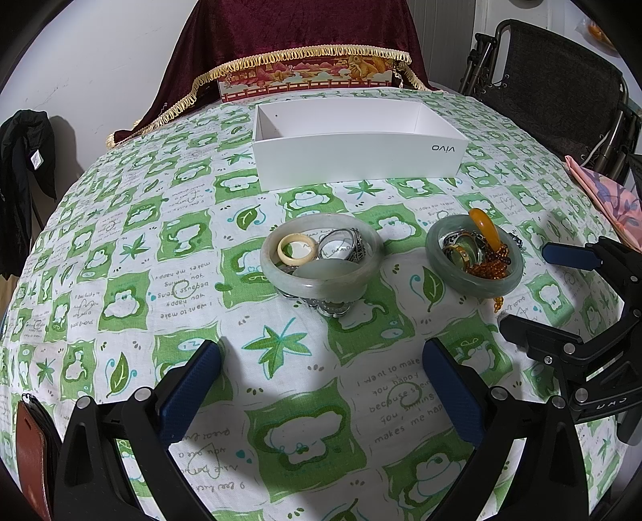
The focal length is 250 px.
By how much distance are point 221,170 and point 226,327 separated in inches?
6.22

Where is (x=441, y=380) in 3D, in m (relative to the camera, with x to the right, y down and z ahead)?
(0.050, 0.045, 0.087)

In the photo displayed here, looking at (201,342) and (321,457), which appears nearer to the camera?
(321,457)

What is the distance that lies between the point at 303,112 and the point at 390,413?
26.4 centimetres

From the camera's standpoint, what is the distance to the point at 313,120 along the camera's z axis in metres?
0.226

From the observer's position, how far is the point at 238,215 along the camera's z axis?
16.7 centimetres

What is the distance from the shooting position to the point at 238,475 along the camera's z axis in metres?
0.073

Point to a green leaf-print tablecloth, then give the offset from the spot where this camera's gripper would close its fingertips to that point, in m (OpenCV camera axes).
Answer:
(281, 401), offset (-0.017, 0.021, -0.035)

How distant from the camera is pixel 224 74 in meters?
0.365

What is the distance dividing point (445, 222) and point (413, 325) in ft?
0.268

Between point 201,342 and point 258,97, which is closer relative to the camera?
point 201,342

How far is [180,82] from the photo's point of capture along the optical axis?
0.333m

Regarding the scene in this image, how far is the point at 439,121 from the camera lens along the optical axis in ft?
0.649

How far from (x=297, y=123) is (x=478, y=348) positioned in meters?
0.256

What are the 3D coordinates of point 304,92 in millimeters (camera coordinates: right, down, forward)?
(-32, -337, 371)

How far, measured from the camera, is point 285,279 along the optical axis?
11.5 cm

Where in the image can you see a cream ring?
(295, 249)

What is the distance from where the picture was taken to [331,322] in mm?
120

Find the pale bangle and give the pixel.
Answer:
(319,276)

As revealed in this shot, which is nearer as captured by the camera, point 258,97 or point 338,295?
point 338,295
